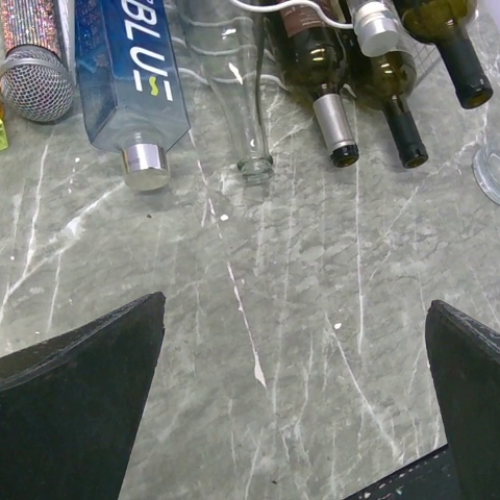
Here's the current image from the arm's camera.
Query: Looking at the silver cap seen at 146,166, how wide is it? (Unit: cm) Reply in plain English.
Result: 3.0 cm wide.
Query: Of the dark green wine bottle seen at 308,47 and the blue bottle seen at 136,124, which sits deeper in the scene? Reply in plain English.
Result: The dark green wine bottle is the more distant one.
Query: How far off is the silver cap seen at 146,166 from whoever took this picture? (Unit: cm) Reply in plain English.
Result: I'd say 32.8 cm.
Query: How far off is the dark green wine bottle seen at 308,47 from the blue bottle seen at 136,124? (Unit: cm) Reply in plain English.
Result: Close to 20.2 cm.
